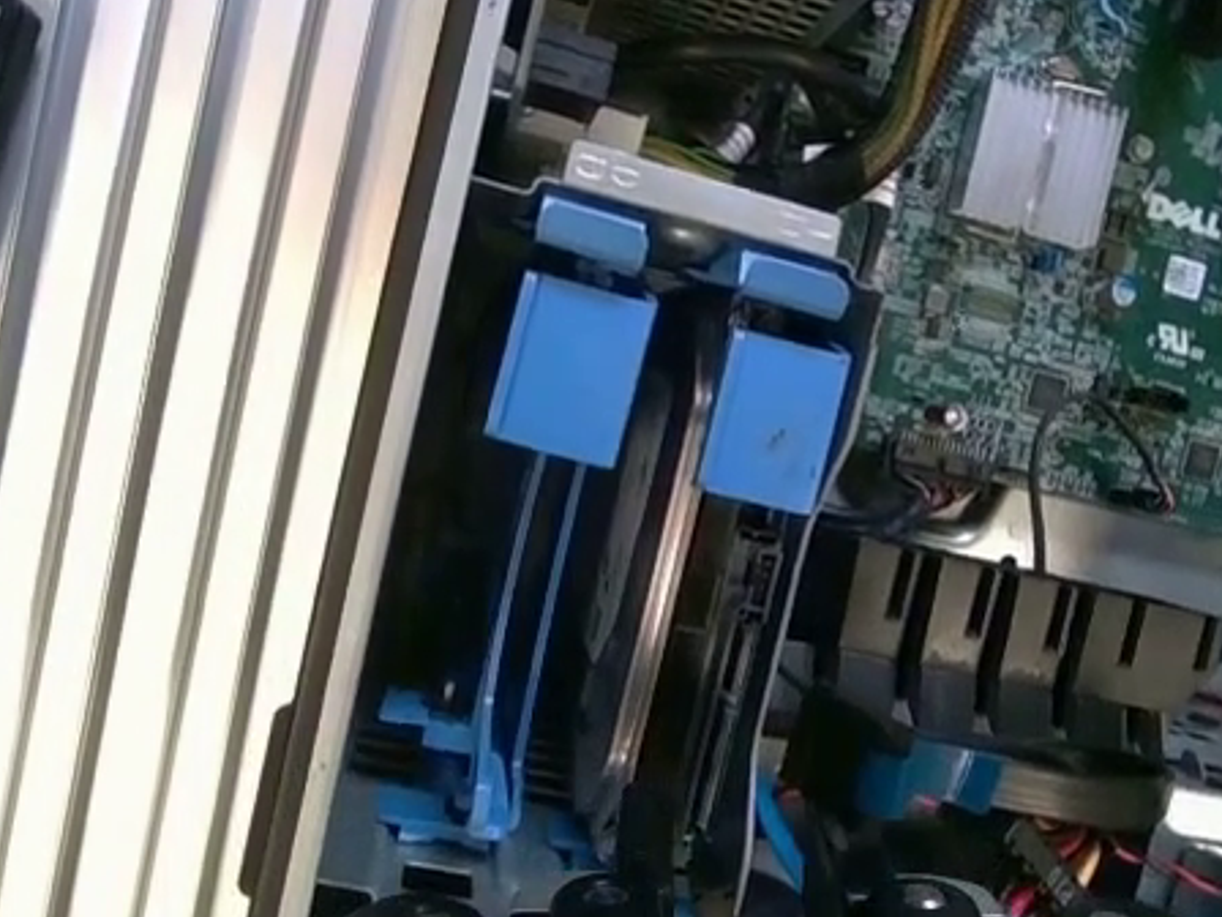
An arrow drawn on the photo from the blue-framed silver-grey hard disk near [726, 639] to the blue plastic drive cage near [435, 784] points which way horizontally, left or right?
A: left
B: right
A
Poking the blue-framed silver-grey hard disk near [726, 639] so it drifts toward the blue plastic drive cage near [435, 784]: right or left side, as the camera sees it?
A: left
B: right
B
